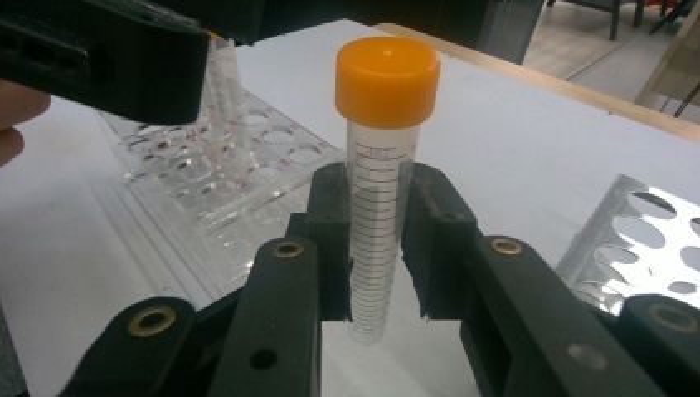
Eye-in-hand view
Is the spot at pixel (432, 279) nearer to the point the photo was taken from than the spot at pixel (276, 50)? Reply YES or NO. YES.
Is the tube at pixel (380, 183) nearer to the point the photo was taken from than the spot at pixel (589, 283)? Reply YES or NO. YES.
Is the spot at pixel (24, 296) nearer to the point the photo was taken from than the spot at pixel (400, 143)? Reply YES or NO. NO.
